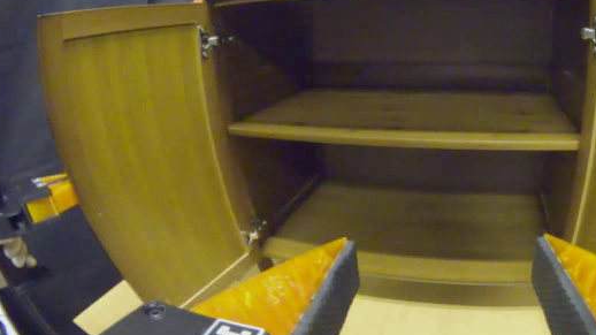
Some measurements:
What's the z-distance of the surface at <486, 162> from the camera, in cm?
73.1 cm
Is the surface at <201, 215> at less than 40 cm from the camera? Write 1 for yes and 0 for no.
0
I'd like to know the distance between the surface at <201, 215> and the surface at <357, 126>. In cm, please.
30.1 cm
